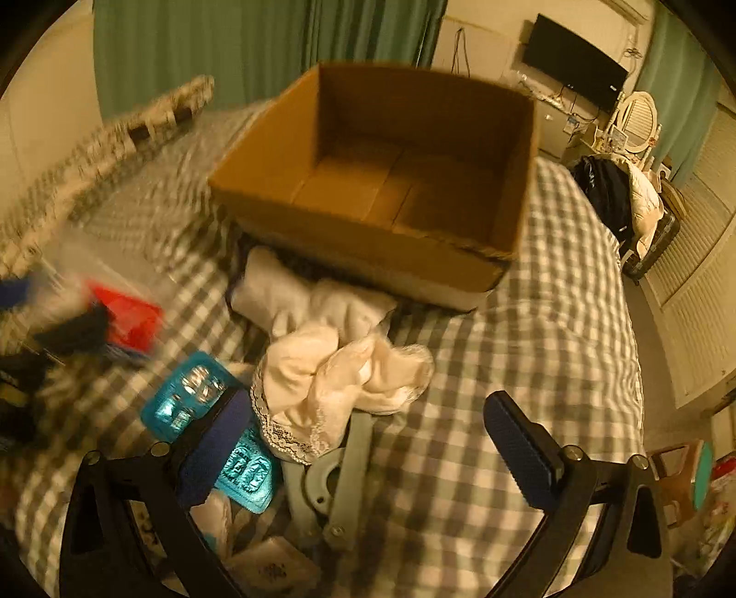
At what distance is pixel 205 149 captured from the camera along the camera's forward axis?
27.9 centimetres

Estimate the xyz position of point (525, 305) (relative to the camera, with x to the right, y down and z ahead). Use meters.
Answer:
(0.123, -0.002, 0.198)

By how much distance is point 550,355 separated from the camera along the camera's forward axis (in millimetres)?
158

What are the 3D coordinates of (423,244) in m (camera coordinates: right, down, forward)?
(0.028, -0.032, 0.139)

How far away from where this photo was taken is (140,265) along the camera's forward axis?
0.190 meters

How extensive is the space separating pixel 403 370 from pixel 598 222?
0.277 metres

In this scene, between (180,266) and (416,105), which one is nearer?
(180,266)

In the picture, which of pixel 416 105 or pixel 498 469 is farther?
pixel 416 105

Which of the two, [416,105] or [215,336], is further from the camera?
[416,105]

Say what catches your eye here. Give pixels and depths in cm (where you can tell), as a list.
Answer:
- box (368, 248): 16.4 cm
- crumpled white lace-edged cloth (331, 376)
- grey metal bracket (321, 479): 12.3 cm

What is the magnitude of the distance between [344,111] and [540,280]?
0.267 meters

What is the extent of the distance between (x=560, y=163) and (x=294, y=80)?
6.283ft

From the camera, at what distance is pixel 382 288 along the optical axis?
20.9 centimetres

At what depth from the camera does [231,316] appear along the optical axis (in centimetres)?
21.4

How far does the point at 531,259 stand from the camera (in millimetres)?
220

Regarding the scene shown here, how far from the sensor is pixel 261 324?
0.193 meters

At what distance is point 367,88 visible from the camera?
224mm

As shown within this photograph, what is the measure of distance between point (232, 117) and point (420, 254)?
0.350 meters
